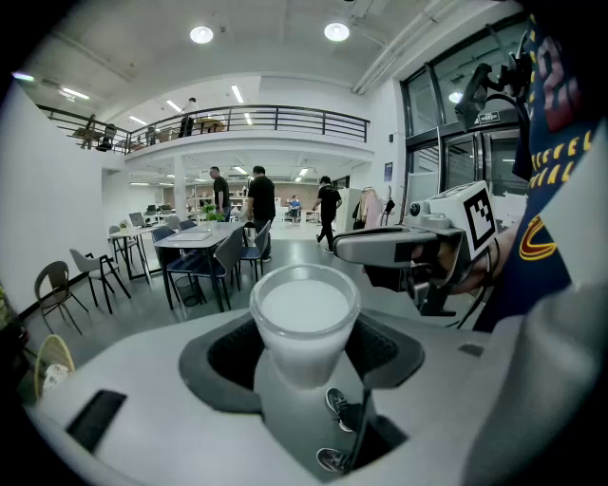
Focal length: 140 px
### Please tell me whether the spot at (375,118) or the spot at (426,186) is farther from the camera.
the spot at (375,118)

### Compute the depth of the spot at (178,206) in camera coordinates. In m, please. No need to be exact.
3.2 m

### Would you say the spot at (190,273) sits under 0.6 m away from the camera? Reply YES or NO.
NO

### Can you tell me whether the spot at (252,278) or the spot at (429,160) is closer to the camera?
the spot at (252,278)

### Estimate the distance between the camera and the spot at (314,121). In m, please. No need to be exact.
3.3 m

